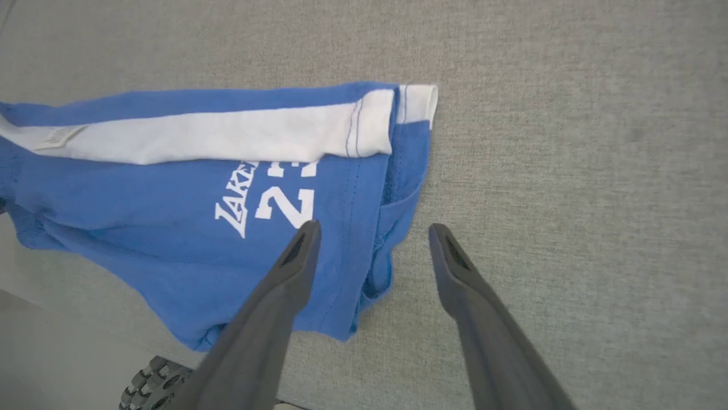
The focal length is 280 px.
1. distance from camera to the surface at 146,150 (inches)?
6
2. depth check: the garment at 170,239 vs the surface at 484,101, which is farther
garment at 170,239
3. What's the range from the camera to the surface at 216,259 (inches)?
6
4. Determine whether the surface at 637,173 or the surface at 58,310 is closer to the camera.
surface at 637,173
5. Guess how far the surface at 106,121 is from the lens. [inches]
7
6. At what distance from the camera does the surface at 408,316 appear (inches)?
5
